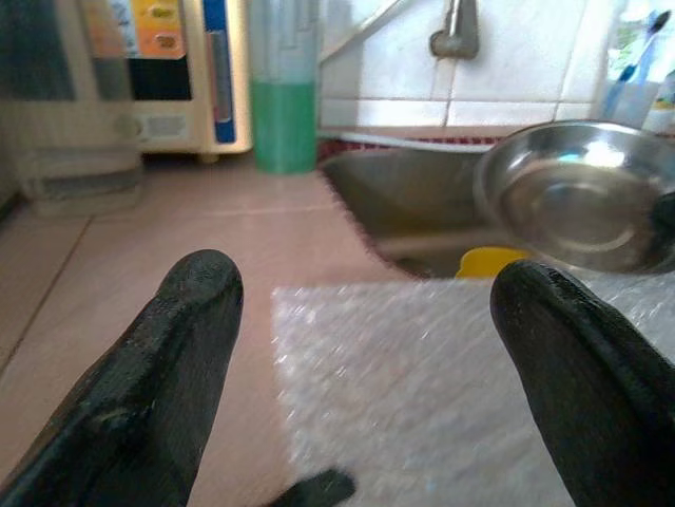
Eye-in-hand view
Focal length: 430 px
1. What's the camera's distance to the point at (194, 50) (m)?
0.338 m
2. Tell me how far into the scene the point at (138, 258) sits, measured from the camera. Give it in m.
0.259 m
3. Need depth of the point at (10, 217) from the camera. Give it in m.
0.289 m
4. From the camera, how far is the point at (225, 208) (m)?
0.330 m
